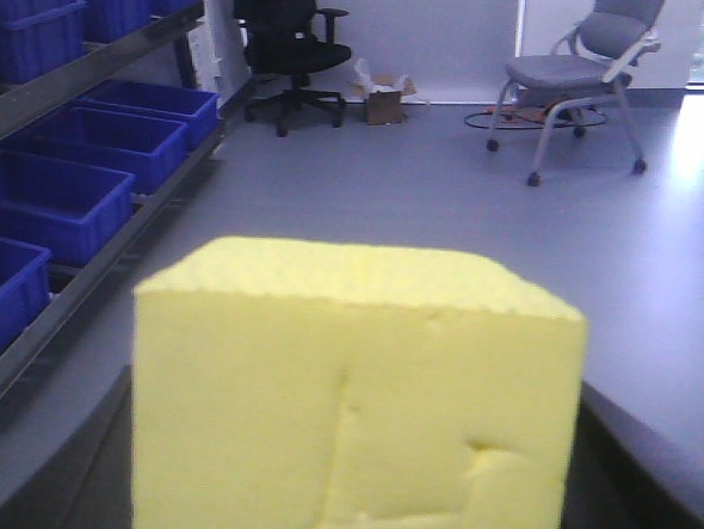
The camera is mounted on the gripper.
Less than 0.04 meters between the lens and the yellow foam block @ (353, 394)?
nope
How far away does point (449, 259) sit from the point where this was shot (m)?
0.10 meters
point (22, 22) further than 0.6 meters from cam
yep
From the camera, how far is point (580, 172) (m)?
2.71 meters
the depth at point (499, 25) (m)?
3.43 meters
Compute the depth of point (591, 207) in camera coordinates. Measure in m.
2.43 meters
